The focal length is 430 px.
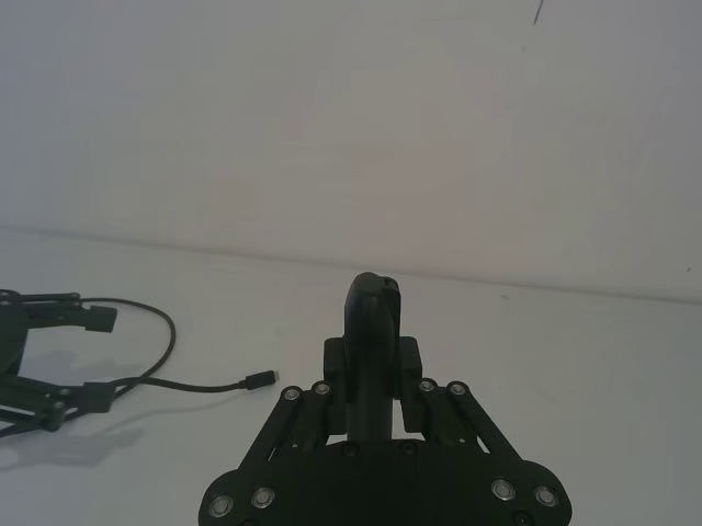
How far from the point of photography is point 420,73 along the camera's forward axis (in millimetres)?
493

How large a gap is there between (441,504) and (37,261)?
0.689 m

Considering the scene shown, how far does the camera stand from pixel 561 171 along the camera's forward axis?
1.692 feet

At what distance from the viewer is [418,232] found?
594 millimetres

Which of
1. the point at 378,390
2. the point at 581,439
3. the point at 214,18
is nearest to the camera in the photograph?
the point at 378,390

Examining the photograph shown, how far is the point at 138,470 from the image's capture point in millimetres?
325

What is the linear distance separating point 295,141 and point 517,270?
34.8 cm

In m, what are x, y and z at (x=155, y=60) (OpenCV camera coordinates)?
(-0.250, -0.256, 0.539)

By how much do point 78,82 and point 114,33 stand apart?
0.091 m

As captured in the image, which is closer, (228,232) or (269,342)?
(269,342)

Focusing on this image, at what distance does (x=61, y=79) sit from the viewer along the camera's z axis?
0.574m

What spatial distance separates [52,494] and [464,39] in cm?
56.1

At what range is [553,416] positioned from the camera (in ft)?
1.283

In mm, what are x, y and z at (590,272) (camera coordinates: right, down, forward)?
(323, 13, 583)

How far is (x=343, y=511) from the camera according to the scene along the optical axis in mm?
95

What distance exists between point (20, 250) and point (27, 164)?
133 millimetres

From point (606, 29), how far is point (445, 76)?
6.64 inches

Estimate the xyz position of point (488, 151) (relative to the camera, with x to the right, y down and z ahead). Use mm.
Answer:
(165, -135, 523)

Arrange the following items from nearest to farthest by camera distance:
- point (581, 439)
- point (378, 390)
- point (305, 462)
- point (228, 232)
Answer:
point (305, 462)
point (378, 390)
point (581, 439)
point (228, 232)

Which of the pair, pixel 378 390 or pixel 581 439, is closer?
pixel 378 390

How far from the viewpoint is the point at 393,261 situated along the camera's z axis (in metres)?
0.628

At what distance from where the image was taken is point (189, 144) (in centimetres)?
58.4

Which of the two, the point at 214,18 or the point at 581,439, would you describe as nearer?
the point at 581,439
